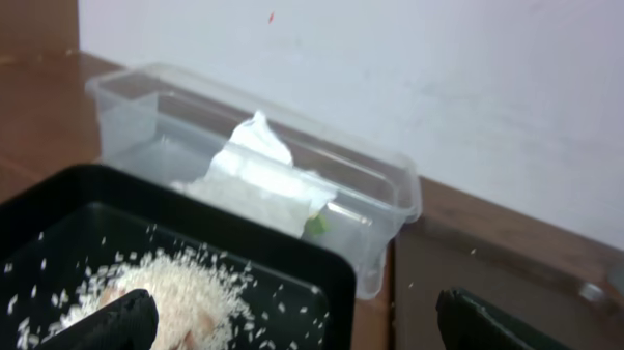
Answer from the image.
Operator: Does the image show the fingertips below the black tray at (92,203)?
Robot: yes
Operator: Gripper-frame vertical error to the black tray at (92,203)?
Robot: down 8.3 centimeters
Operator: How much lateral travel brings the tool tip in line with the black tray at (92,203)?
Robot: left 19.4 centimeters
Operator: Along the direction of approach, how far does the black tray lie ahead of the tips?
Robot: 21.0 centimeters
